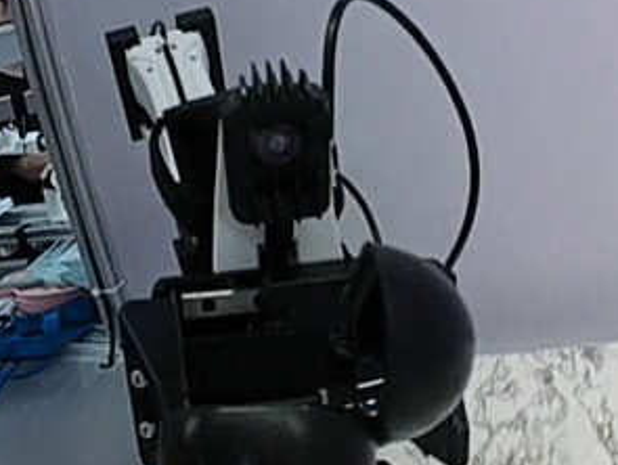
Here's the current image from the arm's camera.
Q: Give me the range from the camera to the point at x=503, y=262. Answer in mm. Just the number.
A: 735
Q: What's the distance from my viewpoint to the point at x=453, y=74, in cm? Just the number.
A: 66.0
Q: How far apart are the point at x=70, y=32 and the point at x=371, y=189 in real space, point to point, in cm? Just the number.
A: 35.9
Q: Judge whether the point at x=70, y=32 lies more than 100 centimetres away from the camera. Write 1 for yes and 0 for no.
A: 0
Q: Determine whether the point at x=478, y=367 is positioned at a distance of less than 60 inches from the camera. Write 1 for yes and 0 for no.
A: 1
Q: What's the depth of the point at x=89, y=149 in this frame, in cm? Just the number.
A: 77.1
